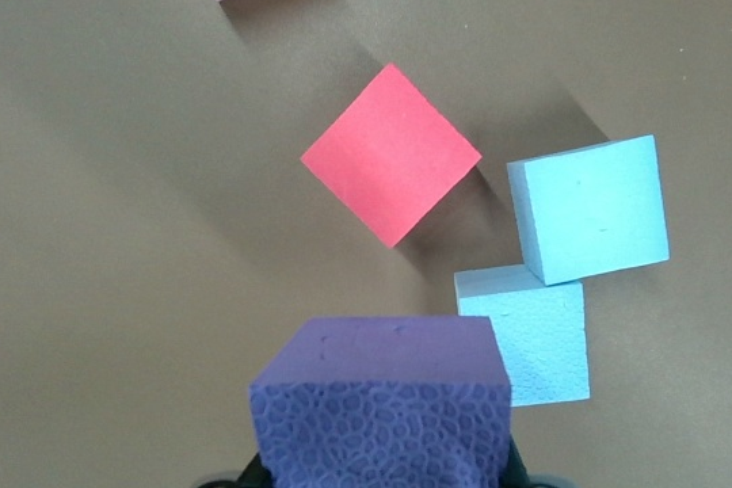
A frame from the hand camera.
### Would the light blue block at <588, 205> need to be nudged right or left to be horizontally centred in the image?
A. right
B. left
B

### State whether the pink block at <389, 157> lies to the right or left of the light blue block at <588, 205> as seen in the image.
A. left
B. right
A

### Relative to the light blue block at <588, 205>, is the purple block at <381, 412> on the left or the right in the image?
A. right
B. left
B

